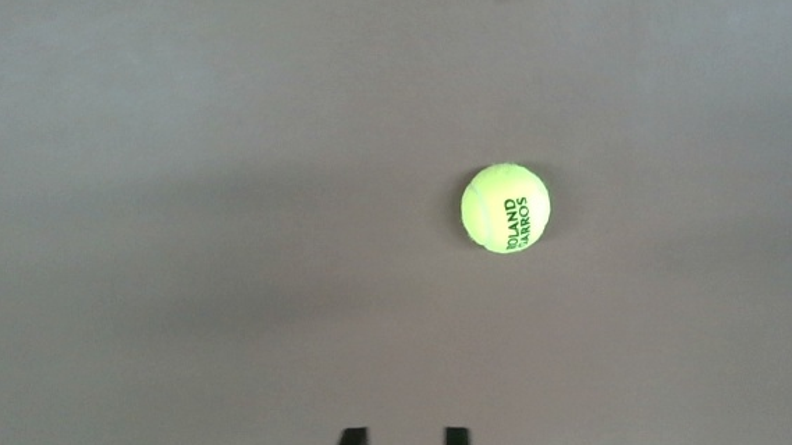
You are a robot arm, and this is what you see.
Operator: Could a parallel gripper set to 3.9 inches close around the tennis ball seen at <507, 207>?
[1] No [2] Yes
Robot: 2
